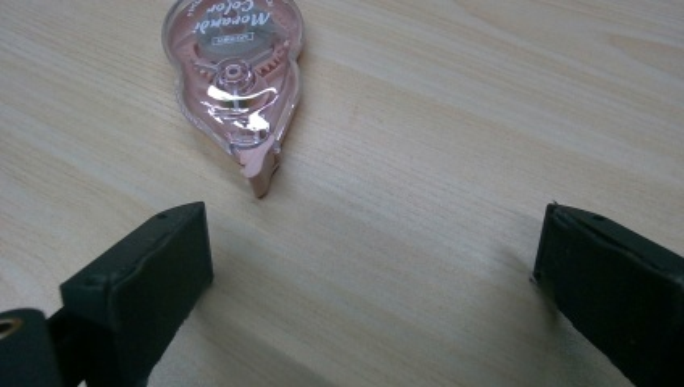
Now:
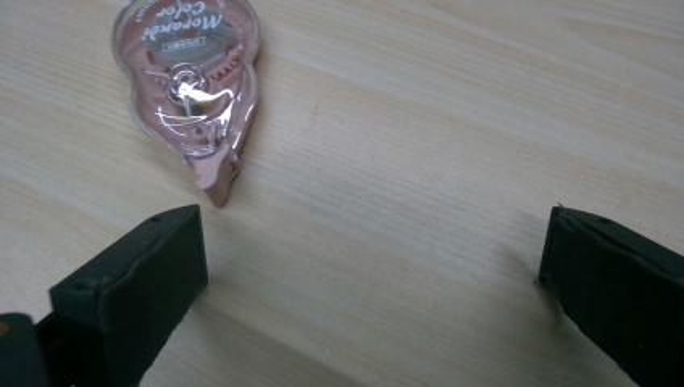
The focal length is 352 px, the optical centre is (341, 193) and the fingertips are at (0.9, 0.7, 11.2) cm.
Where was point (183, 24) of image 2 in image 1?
[232, 20]
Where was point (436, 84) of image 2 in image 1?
[475, 90]
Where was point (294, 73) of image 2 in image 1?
[335, 73]
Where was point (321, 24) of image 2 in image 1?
[363, 28]
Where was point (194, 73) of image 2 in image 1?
[241, 67]
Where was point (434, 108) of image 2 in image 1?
[473, 114]
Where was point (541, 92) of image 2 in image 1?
[579, 103]
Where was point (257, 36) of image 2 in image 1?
[301, 35]
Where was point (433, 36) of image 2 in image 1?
[472, 44]
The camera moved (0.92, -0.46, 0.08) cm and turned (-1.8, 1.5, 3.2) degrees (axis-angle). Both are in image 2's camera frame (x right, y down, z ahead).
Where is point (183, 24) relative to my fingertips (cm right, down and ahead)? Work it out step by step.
Same point in image 1: (232, 20)
Lens distortion: small
Corrected for the turn = (232, 20) rotated by (1.8, -1.5, -3.2) degrees = (210, 11)
Shift in x = 210 − 183 = 27 px
Pixels from centre = 210 − 341 = -131 px
Depth = (focal length × move right − pixels from centre × move ahead) ÷ shift = (352 × 0.92 − (-131) × 0.08) ÷ 27 = (323.84 − (-10.48)) ÷ 27 = 334.32 ÷ 27 = 12.4 cm
Right of the camera = (x − centre x) × depth ÷ focal length = (183 − 341) × 12.4 ÷ 352 = -5.6 cm
Down from the camera = (y − centre y) × depth ÷ focal length = (24 − 193) × 12.4 ÷ 352 = -6.0 cm
From the fingertips = (right, down, depth) − fingertips = (-5.6, -6.0, 12.4) − (0.9, 0.7, 11.2) = (-6.5, -6.7, 1.2) cm
Would the fingertips close on that exact spot? no
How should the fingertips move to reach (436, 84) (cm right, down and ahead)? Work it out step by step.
Same point in image 1: (475, 90)
Lens distortion: small
Corrected for the turn = (475, 90) rotated by (1.8, -1.5, -3.2) degrees = (460, 72)
Shift in x = 460 − 436 = 24 px
Pixels from centre = 460 − 341 = 119 px
Depth = (focal length × move right − pixels from centre × move ahead) ÷ shift = (352 × 0.92 − 119 × 0.08) ÷ 24 = (323.84 − 9.52) ÷ 24 = 314.32 ÷ 24 = 13.1 cm
Right of the camera = (x − centre x) × depth ÷ focal length = (436 − 341) × 13.1 ÷ 352 = 3.5 cm
Down from the camera = (y − centre y) × depth ÷ focal length = (84 − 193) × 13.1 ÷ 352 = -4.1 cm
From the fingertips = (right, down, depth) − fingertips = (3.5, -4.1, 13.1) − (0.9, 0.7, 11.2) = (2.6, -4.8, 1.9) cm
Would the fingertips close on that exact spot? no
